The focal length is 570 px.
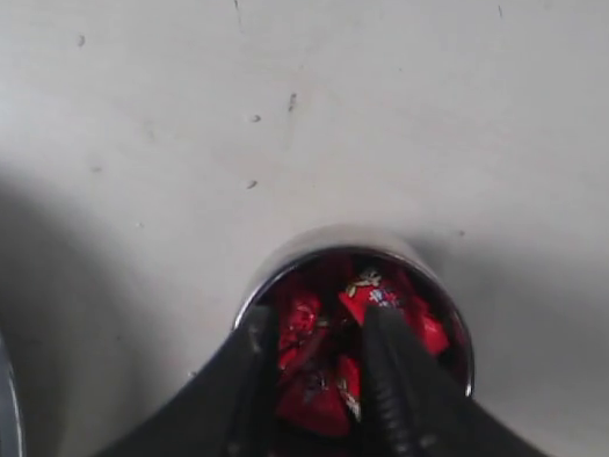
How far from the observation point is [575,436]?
22.6cm

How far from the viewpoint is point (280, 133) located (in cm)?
23.0

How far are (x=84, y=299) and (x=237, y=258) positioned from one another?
0.210 ft

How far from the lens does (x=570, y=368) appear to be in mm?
225

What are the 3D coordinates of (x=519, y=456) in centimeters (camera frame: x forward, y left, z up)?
(6.9, -2.5, -2.7)

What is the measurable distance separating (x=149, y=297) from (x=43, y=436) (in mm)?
69

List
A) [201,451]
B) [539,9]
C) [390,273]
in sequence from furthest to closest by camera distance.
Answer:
[539,9]
[390,273]
[201,451]

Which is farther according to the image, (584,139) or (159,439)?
(584,139)

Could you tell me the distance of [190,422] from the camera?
0.076 metres

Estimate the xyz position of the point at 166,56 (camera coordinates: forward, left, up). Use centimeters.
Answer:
(23.2, 5.6, 7.0)

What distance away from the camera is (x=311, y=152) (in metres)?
0.229

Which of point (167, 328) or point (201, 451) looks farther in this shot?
point (167, 328)

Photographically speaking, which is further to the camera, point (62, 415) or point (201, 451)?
point (62, 415)

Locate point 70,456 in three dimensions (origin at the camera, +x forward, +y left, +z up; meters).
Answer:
(0.240, 0.093, -0.091)

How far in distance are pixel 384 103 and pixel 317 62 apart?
0.032 metres

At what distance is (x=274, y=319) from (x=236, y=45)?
0.153m

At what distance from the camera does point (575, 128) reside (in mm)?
222

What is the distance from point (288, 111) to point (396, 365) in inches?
6.12

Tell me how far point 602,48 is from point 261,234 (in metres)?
0.155

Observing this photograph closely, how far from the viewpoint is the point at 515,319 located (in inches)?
8.90

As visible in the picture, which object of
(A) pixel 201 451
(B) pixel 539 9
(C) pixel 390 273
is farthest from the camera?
(B) pixel 539 9

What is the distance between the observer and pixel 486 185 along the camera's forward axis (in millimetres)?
225

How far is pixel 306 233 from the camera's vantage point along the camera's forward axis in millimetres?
229
